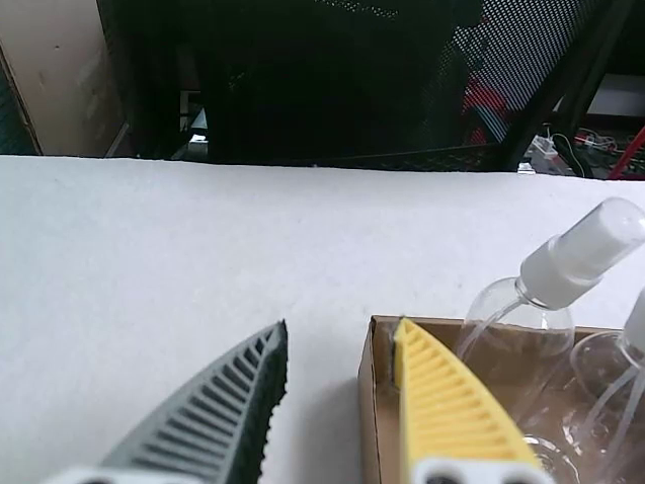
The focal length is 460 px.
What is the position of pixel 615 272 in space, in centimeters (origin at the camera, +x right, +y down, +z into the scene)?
(19.7, 2.1, 31.5)

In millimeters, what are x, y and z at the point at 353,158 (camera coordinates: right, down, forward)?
(43, -114, 626)

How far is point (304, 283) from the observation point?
11.99 inches

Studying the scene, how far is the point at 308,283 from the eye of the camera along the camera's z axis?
30.5 centimetres

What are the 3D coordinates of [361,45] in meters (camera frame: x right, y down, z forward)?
(0.044, -0.218, 0.509)

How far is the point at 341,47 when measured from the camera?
51.1 cm

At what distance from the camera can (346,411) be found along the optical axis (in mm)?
243

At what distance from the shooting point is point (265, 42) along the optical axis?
0.505 m

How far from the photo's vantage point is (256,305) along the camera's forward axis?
0.292 metres

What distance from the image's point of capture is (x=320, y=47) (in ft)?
1.674

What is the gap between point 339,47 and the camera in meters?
0.510

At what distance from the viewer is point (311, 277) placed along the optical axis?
0.308 metres
